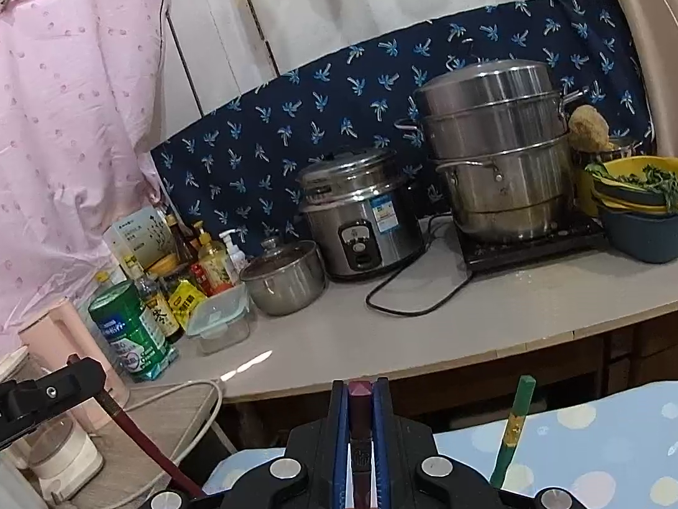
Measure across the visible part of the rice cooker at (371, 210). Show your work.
Physical span ≈ 23.0 cm
Edges: (309, 226), (412, 201)
Span in the image = √((412 - 309)² + (226 - 201)²) = 106 px
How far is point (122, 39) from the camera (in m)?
0.796
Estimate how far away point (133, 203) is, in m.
1.011
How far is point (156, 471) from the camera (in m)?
0.443
